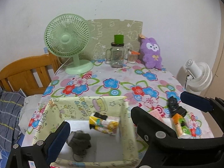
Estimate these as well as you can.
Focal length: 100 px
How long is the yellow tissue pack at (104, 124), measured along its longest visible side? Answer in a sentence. The longest side of the yellow tissue pack at (104, 124) is approximately 7.0 cm.
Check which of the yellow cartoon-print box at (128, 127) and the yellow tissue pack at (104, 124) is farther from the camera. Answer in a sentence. From the camera's viewpoint, the farther of the yellow cartoon-print box at (128, 127) and the yellow tissue pack at (104, 124) is the yellow tissue pack.
